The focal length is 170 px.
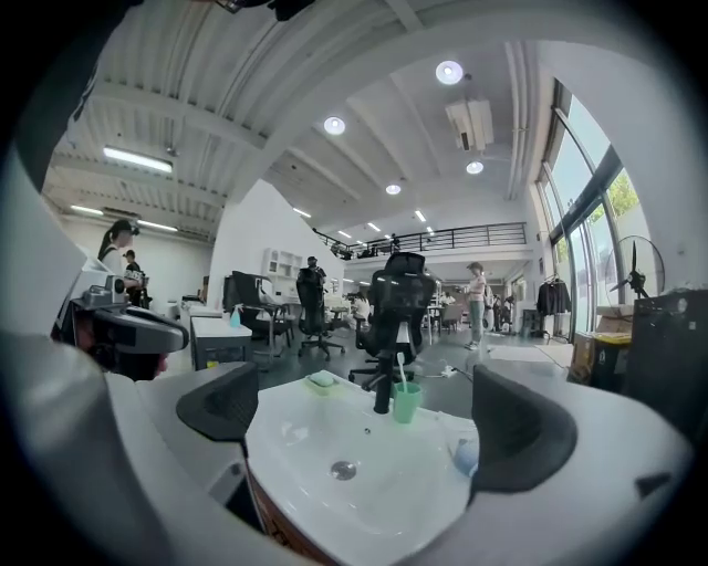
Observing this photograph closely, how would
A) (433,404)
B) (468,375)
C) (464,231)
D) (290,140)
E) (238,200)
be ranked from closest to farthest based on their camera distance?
(433,404), (290,140), (468,375), (238,200), (464,231)

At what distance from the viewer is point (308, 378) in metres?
0.57

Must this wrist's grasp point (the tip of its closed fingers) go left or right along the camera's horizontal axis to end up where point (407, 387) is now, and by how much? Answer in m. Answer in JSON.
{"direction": "right", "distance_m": 0.143}

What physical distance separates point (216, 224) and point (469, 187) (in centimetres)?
847.3

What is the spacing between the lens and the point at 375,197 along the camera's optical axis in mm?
7414

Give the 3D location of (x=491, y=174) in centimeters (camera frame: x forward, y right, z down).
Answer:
(434.1, 473.2, -402.1)

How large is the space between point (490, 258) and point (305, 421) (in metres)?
6.51

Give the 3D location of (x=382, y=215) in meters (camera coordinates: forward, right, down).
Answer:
(7.343, 1.091, -3.326)

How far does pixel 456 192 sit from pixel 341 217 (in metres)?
5.50

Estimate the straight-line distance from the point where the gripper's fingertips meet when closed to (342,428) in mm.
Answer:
385

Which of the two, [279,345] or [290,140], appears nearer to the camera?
[290,140]

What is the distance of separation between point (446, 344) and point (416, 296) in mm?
2624

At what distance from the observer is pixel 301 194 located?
23.818 feet

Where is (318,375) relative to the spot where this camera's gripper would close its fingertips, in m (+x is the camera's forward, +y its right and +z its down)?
(0.488, -0.149, 0.289)

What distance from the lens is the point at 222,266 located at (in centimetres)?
268.7

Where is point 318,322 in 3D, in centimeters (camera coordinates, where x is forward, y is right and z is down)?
(212.5, -52.8, 46.2)

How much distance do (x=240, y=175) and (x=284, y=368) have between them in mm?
2822

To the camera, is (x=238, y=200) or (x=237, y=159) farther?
(x=238, y=200)

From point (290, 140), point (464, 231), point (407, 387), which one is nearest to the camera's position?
point (407, 387)

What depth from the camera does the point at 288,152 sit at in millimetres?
4830

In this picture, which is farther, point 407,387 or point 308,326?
point 308,326

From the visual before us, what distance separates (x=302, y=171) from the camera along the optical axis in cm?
593.7

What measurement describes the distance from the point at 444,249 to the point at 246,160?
614.9cm

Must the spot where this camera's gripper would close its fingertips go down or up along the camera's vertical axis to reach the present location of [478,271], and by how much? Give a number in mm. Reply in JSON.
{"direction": "up", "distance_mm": 343}

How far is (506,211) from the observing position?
180.74 inches

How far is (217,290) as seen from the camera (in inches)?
101.39

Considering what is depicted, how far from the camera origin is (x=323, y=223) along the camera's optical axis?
8.93 metres
